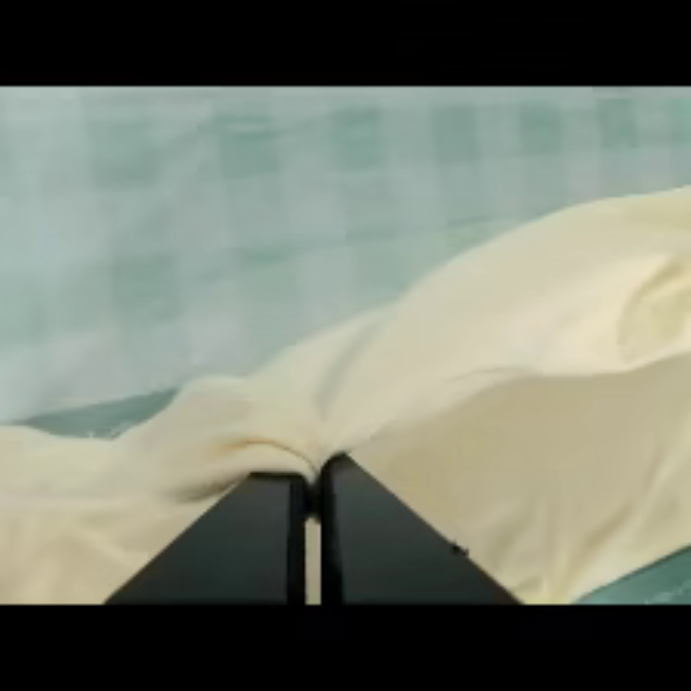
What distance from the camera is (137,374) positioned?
43.5 cm

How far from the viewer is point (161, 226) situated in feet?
1.450

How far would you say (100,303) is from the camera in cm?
42.7

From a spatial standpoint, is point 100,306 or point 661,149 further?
point 661,149

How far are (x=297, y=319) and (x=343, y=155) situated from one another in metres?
0.115

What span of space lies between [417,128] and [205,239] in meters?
0.176

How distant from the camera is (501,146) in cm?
54.5

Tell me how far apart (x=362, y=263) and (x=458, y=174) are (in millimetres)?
103

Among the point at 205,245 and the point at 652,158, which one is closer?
the point at 205,245

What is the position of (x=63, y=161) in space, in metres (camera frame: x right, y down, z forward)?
(-0.146, -0.111, 0.419)

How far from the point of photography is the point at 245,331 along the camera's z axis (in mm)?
463

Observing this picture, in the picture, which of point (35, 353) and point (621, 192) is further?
point (621, 192)

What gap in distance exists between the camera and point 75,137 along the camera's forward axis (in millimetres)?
423

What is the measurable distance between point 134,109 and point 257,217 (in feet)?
0.315

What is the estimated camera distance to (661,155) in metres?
0.612

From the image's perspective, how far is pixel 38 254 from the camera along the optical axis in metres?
0.413

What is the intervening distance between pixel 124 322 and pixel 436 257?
0.221 m

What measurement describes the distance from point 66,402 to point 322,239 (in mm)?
190

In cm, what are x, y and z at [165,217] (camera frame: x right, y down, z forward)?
(-9.4, -8.4, 44.3)

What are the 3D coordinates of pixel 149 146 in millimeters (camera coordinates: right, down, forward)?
(-102, -125, 440)

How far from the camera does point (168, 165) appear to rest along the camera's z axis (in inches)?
17.48
